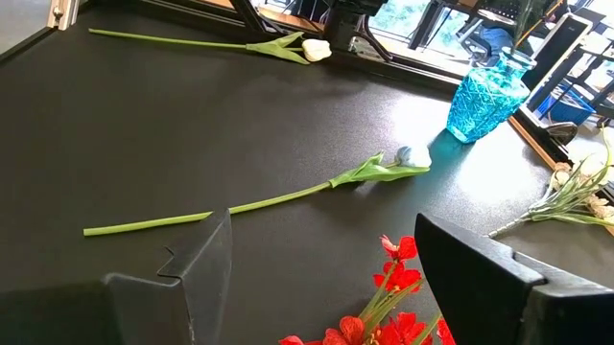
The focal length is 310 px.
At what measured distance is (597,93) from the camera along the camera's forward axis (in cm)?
336.3

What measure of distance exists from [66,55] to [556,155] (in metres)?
0.708

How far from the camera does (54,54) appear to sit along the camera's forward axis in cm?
34.5

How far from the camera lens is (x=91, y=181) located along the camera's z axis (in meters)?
0.241

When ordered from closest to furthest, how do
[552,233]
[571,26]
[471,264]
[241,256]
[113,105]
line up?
[471,264] → [241,256] → [113,105] → [552,233] → [571,26]

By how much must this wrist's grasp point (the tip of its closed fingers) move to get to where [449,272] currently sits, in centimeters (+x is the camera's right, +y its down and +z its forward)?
(2.8, 1.0, -2.1)

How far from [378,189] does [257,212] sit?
13.6 cm

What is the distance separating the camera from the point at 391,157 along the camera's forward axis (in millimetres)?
383

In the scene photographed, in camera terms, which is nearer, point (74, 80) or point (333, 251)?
point (333, 251)

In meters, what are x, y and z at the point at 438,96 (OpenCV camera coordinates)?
(0.232, -0.141, 0.573)

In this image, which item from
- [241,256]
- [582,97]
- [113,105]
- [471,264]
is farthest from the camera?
[582,97]

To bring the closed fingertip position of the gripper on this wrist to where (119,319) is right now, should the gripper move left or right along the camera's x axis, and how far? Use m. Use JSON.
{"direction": "left", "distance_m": 0.037}

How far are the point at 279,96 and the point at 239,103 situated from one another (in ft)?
0.203

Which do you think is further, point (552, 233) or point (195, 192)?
point (552, 233)

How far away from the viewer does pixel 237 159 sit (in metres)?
0.304

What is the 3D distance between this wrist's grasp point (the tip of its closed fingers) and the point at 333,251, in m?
0.156

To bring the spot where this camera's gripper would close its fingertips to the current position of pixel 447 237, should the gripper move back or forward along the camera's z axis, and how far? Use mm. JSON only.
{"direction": "back", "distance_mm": 20}

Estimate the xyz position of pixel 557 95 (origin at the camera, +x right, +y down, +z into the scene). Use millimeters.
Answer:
(2574, -814, 3246)

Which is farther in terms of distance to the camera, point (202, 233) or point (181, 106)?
point (181, 106)

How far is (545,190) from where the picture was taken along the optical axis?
434 millimetres

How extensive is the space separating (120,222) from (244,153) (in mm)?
127

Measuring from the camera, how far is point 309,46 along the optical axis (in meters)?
0.497

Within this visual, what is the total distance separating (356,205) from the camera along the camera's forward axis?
30.5 centimetres

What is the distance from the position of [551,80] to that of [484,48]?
684 mm

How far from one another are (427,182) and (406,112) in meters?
0.159

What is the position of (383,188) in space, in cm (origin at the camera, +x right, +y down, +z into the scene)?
(7.5, 1.7, 33.5)

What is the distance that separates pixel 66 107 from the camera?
29.1cm
